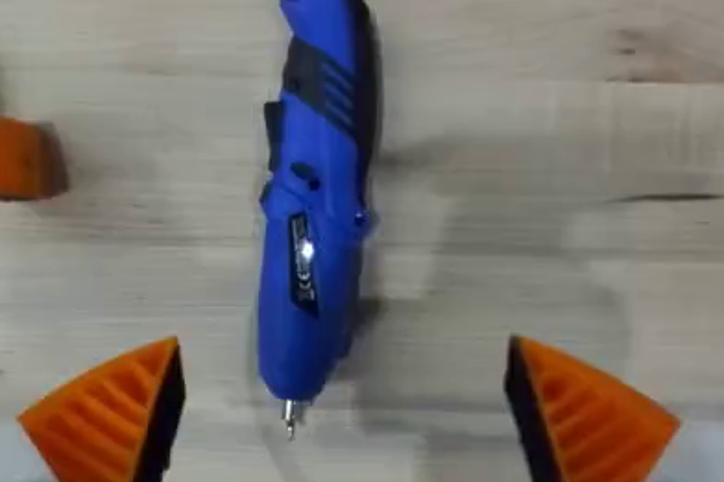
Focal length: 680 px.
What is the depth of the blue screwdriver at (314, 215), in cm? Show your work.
True size: about 5.4 cm
Endpoints: (262, 214), (371, 218)
Size in pixels = sqrt((371 - 262)^2 + (218 - 214)^2) = 109 px
Distance = focal length * true size / size in pixels = 680 * 5.4 / 109 = 33.7 cm
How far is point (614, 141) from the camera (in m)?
0.354
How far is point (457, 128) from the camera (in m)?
0.357
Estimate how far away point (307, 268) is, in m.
0.329
